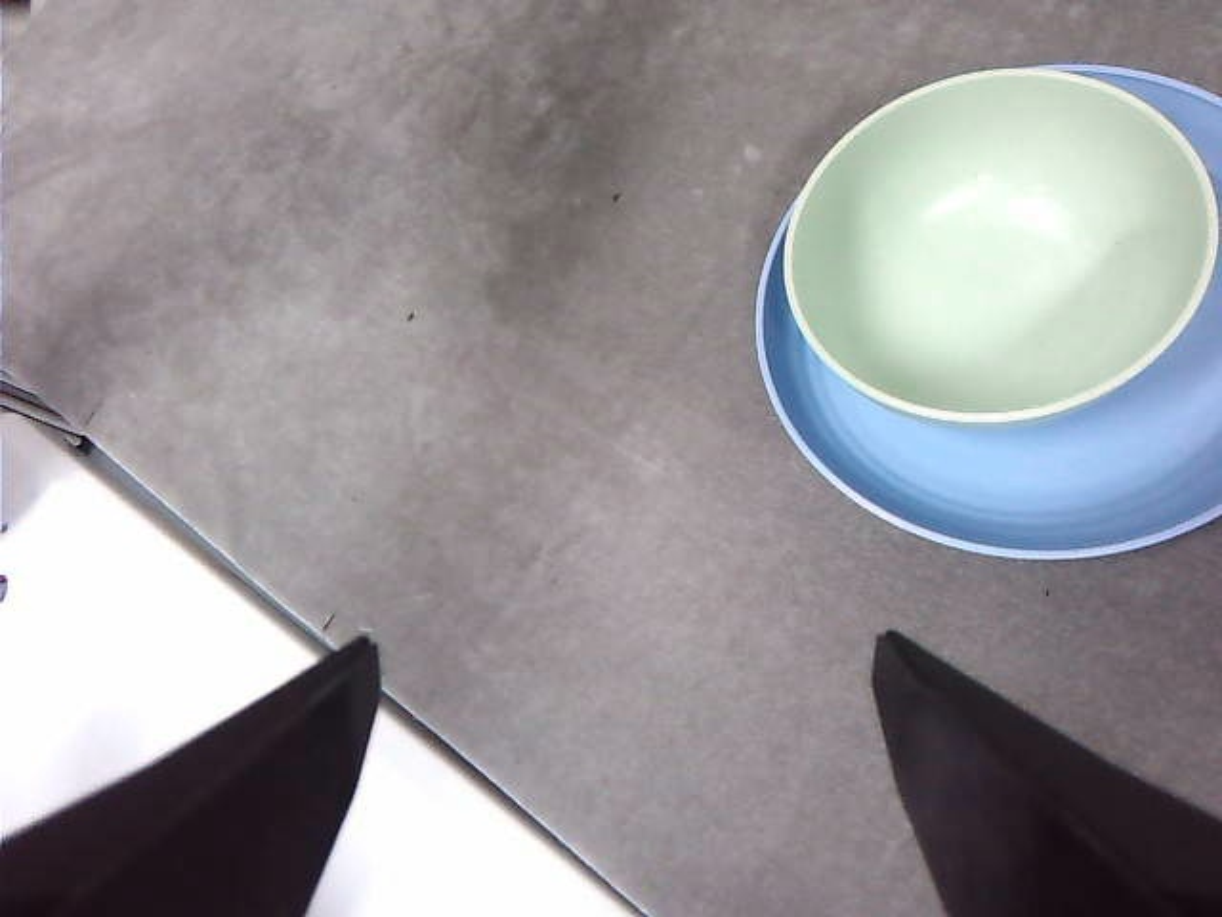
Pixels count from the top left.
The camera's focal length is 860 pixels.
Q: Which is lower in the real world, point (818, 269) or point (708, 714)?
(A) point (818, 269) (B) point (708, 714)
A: (B) point (708, 714)
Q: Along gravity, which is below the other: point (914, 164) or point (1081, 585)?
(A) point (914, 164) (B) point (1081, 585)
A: (B) point (1081, 585)
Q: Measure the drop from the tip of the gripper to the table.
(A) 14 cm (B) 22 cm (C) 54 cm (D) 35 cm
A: (B) 22 cm
